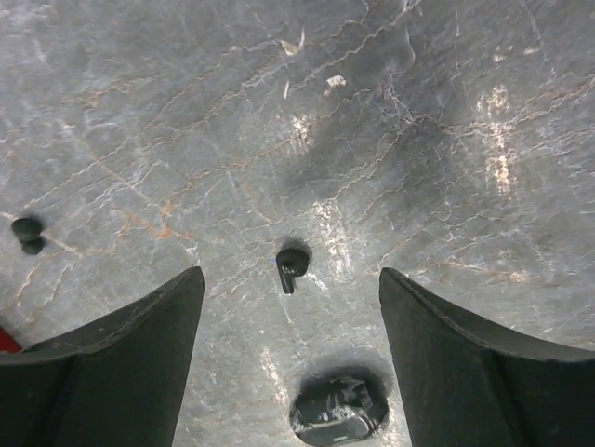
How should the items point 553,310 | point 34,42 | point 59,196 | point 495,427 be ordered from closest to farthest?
point 495,427 → point 553,310 → point 34,42 → point 59,196

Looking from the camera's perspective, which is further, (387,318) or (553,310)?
(553,310)

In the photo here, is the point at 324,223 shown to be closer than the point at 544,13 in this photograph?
No

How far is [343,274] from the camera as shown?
199 mm

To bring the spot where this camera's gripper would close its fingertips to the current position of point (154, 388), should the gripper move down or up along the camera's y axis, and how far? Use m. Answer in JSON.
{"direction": "down", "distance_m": 0.023}

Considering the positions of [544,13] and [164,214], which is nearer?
[544,13]

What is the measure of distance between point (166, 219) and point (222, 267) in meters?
0.044

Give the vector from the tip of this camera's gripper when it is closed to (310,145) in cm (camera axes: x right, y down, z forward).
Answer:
(0.9, -5.8, 2.6)

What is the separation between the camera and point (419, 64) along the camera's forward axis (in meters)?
0.148

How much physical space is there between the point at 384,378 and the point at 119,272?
18.8 cm

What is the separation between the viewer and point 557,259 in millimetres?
164

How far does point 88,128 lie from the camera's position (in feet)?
0.683

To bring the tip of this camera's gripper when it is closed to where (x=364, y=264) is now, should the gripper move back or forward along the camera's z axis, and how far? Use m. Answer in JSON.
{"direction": "forward", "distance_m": 0.044}

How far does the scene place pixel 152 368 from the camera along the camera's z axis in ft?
0.312

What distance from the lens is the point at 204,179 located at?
0.655ft

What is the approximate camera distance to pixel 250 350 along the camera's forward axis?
0.244 metres

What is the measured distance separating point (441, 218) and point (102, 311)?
0.809 ft

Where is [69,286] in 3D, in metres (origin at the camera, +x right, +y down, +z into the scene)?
(-0.171, 0.047, 0.271)

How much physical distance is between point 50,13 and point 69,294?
19.1 centimetres

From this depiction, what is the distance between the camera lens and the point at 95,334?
0.266ft

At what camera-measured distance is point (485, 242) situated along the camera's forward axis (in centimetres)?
17.0

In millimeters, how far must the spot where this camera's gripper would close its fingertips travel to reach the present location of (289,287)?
60

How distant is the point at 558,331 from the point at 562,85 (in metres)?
0.116

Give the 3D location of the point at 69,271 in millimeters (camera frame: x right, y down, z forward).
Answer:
(-166, 35, 264)

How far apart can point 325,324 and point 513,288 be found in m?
0.101

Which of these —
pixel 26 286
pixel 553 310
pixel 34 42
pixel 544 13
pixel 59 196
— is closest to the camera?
pixel 544 13

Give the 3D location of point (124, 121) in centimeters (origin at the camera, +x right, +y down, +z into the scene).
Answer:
(-9.5, -5.7, 19.9)
